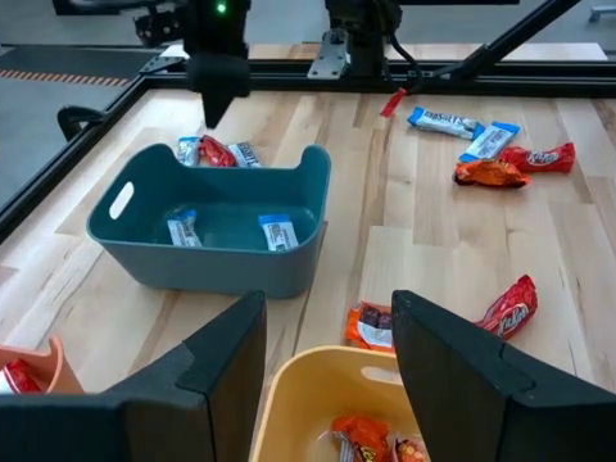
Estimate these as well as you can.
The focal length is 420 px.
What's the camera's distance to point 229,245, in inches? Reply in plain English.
The camera sees point 229,245 at a depth of 16.6 in.

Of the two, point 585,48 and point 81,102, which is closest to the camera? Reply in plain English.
Of point 81,102 and point 585,48, the one nearer the lens is point 585,48.

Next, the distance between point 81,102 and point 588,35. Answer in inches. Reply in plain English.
A straight line from point 81,102 to point 588,35 would be 124.7 in long.

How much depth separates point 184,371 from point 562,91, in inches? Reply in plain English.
Depth-wise, point 562,91 exceeds point 184,371 by 20.1 in.

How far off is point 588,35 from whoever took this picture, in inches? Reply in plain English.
The distance between the lens and point 588,35 is 103.1 in.

